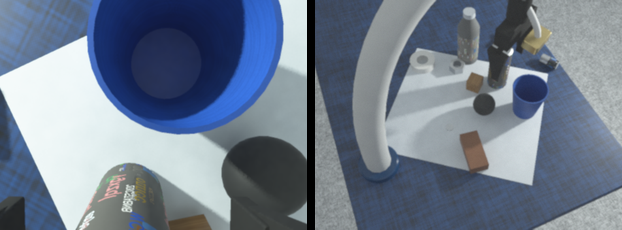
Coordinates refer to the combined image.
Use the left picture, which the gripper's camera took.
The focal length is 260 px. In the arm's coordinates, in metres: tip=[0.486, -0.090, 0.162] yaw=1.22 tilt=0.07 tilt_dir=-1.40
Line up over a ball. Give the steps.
Ball: at (268, 174)
Where the gripper would land: (134, 166)
Offset right in the image ~ 0.084 m
Offset up in the image ~ 0.009 m (measured parallel to the ground, though from here the point appears below the landing spot)
Image right, in the arm's axes = (cos(yaw), sin(yaw)) = (cos(1.22), sin(1.22)) = (0.344, 0.939)
Image up, in the arm's axes = (-sin(yaw), cos(yaw)) = (-0.939, 0.344)
Move = offset right * image right + offset up * image up = 0.084 * (0.344, 0.939) + 0.009 * (-0.939, 0.344) = (0.020, 0.082) m
Target = tip + move = (0.486, -0.090) + (0.020, 0.082) = (0.506, -0.008) m
Length of the move = sqrt(0.020**2 + 0.082**2) = 0.084 m
Lined up before the move (within 0.02 m)? 0.084 >= 0.02, so no
